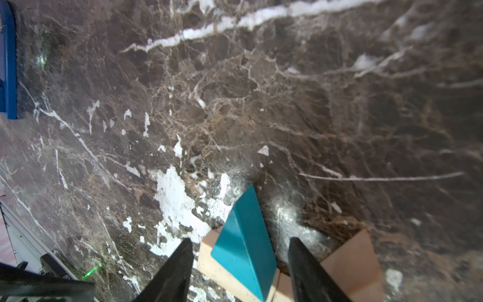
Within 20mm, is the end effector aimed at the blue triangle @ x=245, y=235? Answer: Yep.
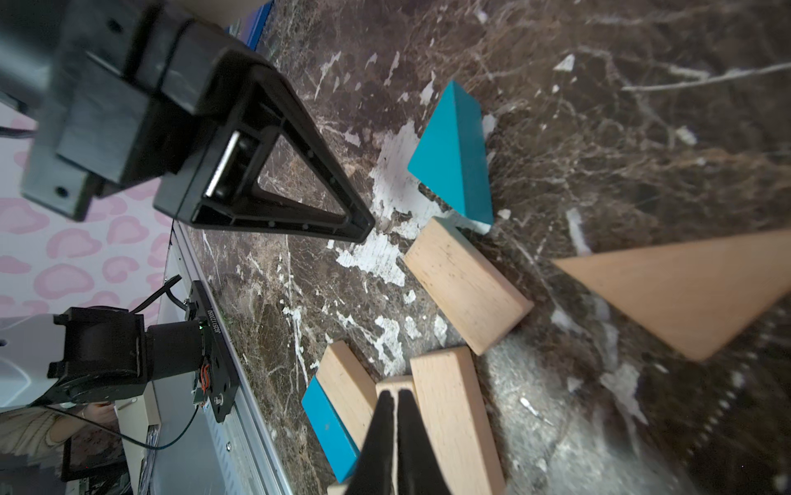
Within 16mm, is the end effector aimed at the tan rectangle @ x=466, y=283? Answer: Nope.
